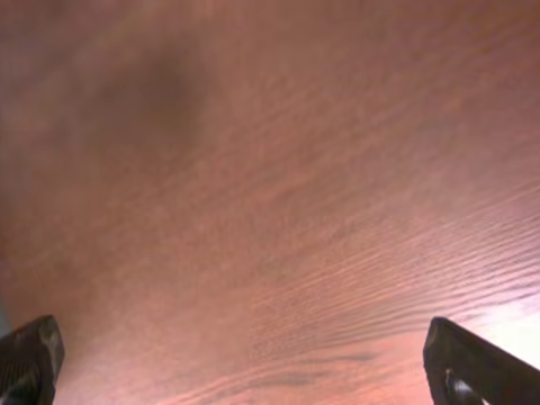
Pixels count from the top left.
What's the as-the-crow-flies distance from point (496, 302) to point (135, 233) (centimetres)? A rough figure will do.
It's about 26 centimetres.
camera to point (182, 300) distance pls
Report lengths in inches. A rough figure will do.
It's about 11 inches away.
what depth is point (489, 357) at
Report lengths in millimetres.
Maybe 75 millimetres.
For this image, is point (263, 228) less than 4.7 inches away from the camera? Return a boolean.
False
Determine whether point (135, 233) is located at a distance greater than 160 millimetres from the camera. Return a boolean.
True
